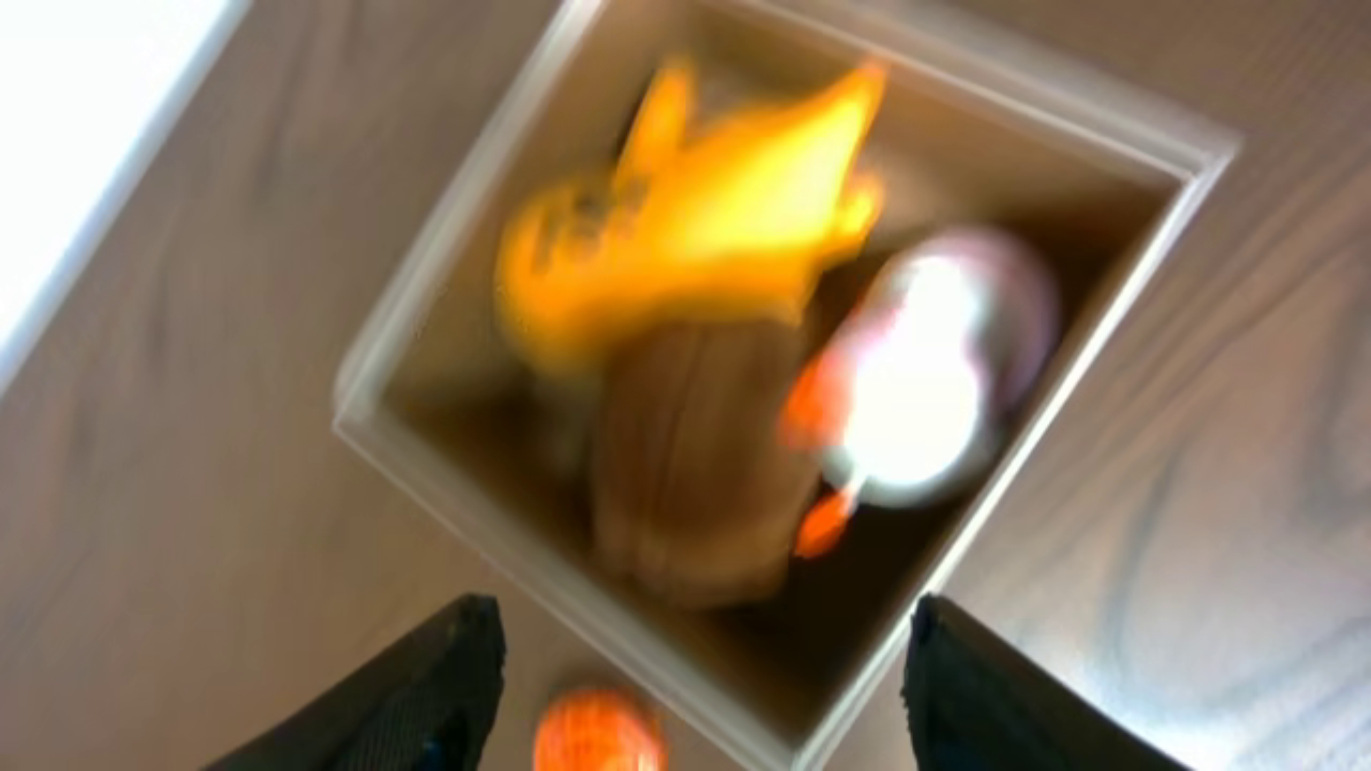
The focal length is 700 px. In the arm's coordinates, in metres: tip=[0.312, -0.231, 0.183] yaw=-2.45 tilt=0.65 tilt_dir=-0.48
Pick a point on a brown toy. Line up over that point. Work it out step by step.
Brown toy: at (701, 485)
Spot straight below the gripper: (798, 551)
Gap right in the picture ≈ -0.028 m
Gap up in the picture ≈ 0.019 m
Picture right, in the arm's axes = (cos(yaw), sin(yaw)) = (cos(-2.45), sin(-2.45)) = (-0.770, -0.638)
Picture up, in the arm's axes = (-sin(yaw), cos(yaw)) = (0.638, -0.770)
Move = gap right × picture right + gap up × picture up = -0.028 × (-0.770, -0.638) + 0.019 × (0.638, -0.770) = (0.034, 0.003) m
New position = tip + move = (0.312, -0.231) + (0.034, 0.003) = (0.346, -0.228) m
Length of the move = √(0.034² + 0.003²) = 0.034 m
Already lined up (within 0.02 m)? 0.034 ≥ 0.02, so no
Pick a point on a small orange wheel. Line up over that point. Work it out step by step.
Small orange wheel: at (596, 735)
Spot straight below the gripper: (798, 551)
Gap right in the picture ≈ -0.086 m
Gap up in the picture ≈ -0.079 m
Picture right, in the arm's axes = (cos(yaw), sin(yaw)) = (cos(-2.45), sin(-2.45)) = (-0.770, -0.638)
Picture up, in the arm's axes = (-sin(yaw), cos(yaw)) = (0.638, -0.770)
Move = gap right × picture right + gap up × picture up = -0.086 × (-0.770, -0.638) + (-0.079) × (0.638, -0.770) = (0.016, 0.116) m
New position = tip + move = (0.312, -0.231) + (0.016, 0.116) = (0.328, -0.115) m
Length of the move = √(0.016² + 0.116²) = 0.117 m
Already lined up (within 0.02 m)? 0.117 ≥ 0.02, so no
